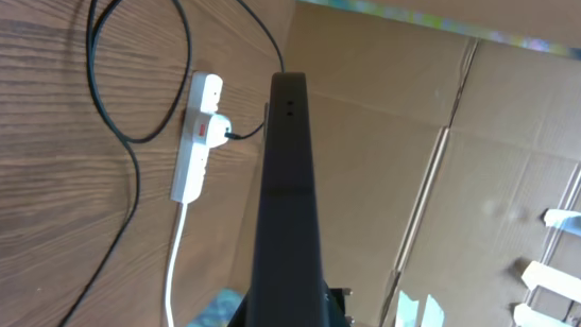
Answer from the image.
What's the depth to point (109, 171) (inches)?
15.9 inches from the camera.
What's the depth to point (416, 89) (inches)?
32.7 inches from the camera.
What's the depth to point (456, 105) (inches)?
31.9 inches from the camera.
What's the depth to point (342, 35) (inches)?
34.0 inches from the camera.
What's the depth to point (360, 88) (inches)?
34.0 inches from the camera.
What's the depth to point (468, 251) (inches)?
32.7 inches from the camera.
